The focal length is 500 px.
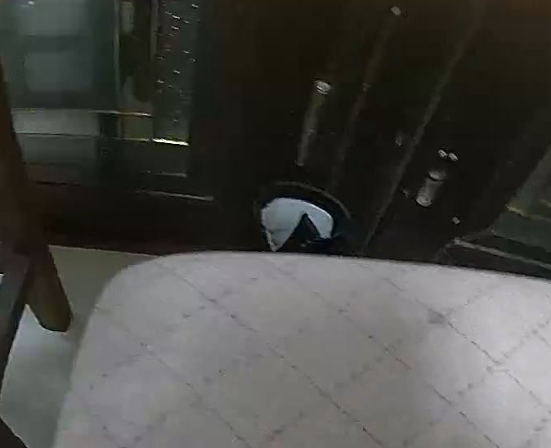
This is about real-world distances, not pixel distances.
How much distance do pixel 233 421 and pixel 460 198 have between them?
54.4 cm

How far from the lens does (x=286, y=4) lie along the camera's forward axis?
467 millimetres

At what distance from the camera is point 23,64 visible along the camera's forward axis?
1.729 ft

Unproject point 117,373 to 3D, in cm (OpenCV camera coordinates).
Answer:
(-6.3, 5.6, 18.4)

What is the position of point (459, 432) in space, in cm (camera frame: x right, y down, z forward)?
(7.7, 8.4, 18.4)

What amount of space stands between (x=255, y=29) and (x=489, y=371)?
409 millimetres

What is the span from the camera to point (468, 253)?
2.389 feet

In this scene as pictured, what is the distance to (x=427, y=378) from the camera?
0.654 feet

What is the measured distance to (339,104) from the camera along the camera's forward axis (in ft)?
1.813

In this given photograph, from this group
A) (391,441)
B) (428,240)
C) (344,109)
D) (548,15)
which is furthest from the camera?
(428,240)

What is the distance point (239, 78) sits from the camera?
1.765 feet

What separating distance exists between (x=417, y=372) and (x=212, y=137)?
0.457 metres

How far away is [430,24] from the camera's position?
1.548ft

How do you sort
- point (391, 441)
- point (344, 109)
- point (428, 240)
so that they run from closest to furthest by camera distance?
point (391, 441) → point (344, 109) → point (428, 240)

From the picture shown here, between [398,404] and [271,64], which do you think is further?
[271,64]

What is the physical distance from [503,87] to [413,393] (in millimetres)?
441

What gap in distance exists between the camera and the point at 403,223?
687mm

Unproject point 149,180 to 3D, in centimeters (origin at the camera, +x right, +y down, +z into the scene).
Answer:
(-16.8, -6.4, 65.9)

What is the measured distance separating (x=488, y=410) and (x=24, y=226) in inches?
18.08

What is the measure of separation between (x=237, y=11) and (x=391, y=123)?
21.6 centimetres

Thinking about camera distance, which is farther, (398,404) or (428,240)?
(428,240)

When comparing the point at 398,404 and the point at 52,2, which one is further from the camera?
the point at 52,2

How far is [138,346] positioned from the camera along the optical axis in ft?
0.635
